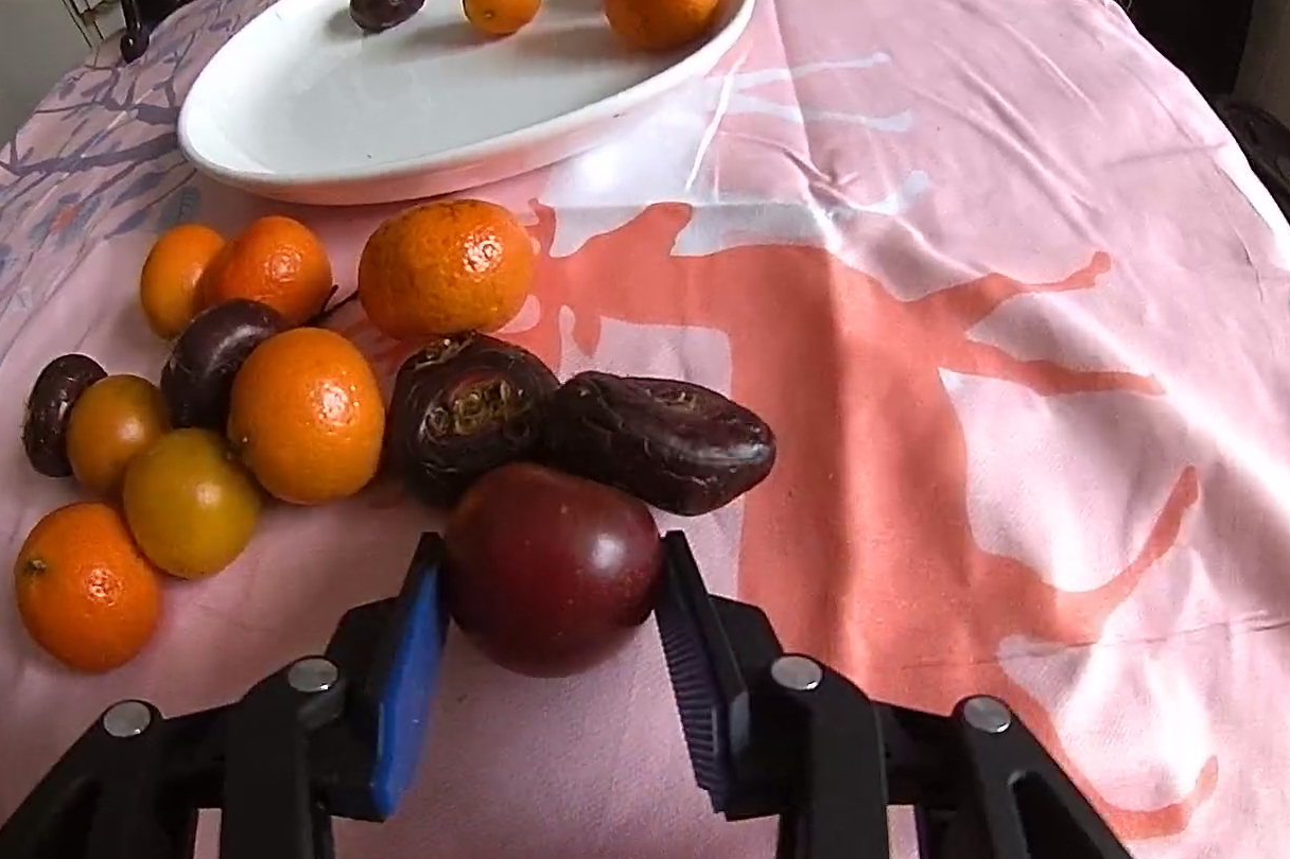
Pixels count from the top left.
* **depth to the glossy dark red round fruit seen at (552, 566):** 0.101m.
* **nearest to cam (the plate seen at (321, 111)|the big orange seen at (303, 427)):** The big orange.
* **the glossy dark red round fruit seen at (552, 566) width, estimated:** 0.036m.
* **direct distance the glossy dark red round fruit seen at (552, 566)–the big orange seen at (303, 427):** 0.064m.
